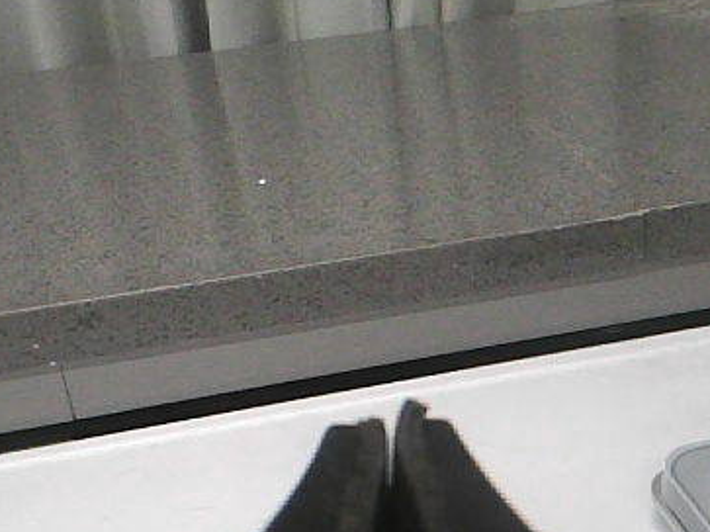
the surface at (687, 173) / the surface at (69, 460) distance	45 cm
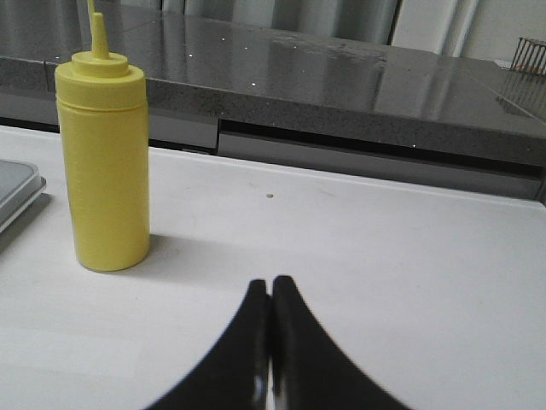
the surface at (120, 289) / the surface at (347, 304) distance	19 cm
